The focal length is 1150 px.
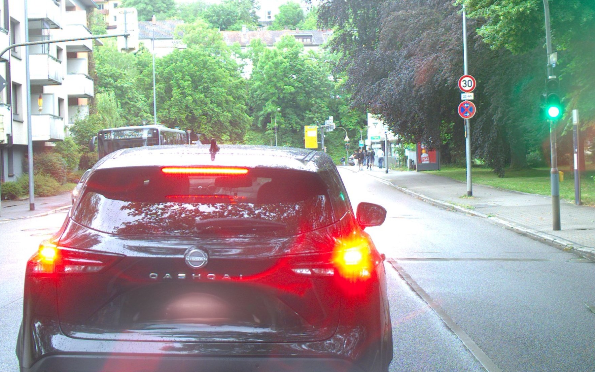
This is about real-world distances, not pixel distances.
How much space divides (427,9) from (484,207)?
19.1m

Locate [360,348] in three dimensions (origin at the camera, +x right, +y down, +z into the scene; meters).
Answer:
(0.28, 0.73, 5.22)

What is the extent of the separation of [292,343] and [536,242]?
16.6 meters

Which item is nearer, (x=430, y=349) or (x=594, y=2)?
(x=430, y=349)

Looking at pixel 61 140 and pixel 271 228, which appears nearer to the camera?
pixel 271 228

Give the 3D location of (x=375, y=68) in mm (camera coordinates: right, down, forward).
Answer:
(3959, -5896, 58393)

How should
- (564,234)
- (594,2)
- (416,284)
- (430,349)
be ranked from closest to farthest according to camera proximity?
1. (430,349)
2. (416,284)
3. (564,234)
4. (594,2)

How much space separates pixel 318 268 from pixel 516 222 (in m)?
21.8

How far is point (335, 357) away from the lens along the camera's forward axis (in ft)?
16.9

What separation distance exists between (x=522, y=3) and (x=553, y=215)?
666 centimetres

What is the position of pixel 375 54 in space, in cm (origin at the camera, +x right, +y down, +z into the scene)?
(389, -652, 5741)

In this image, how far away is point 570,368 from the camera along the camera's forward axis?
342 inches

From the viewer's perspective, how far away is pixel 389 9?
57.2 m

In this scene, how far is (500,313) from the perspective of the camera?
1165 cm

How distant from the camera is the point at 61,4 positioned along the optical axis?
53979mm

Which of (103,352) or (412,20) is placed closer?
(103,352)

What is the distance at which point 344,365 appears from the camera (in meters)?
5.10

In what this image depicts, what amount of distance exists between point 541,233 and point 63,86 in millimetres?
41039

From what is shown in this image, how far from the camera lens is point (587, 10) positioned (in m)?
34.8

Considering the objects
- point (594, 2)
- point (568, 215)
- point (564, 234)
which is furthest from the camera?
point (594, 2)

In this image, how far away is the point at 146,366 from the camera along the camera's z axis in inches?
202

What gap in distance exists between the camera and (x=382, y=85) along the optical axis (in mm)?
56062

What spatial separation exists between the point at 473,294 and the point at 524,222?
516 inches
